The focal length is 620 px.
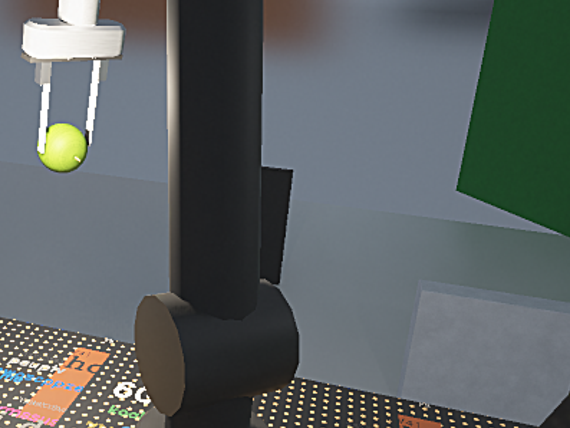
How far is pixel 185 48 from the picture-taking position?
0.407 m

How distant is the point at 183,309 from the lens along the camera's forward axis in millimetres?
426

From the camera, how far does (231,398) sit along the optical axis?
0.451 metres

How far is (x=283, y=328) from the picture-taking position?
45.8cm

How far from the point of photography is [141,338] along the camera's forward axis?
464 mm

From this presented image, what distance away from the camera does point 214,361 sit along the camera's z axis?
421 millimetres

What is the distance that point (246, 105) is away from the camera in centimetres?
41.9

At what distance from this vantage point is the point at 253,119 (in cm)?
42.7
